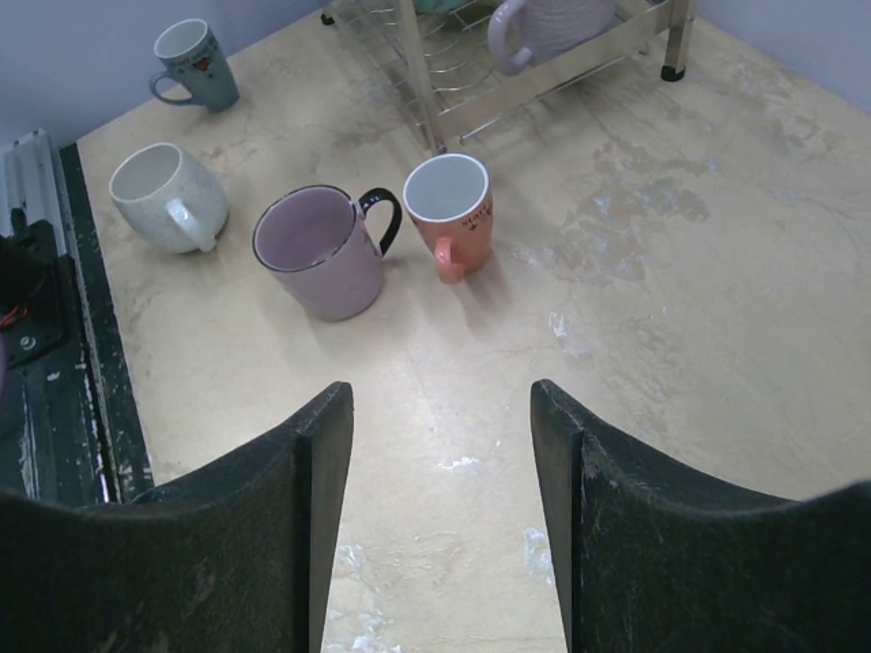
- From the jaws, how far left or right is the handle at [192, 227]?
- Left by 9.1 in
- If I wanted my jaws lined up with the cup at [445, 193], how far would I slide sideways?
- Right by 0.1 in
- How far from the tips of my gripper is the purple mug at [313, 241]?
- 14.4 in
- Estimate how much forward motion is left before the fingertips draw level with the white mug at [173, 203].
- 12.7 in
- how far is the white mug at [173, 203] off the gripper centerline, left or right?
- Left by 9.9 in
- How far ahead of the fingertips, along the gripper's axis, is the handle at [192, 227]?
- 12.0 in
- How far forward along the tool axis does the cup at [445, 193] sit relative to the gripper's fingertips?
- 11.3 in
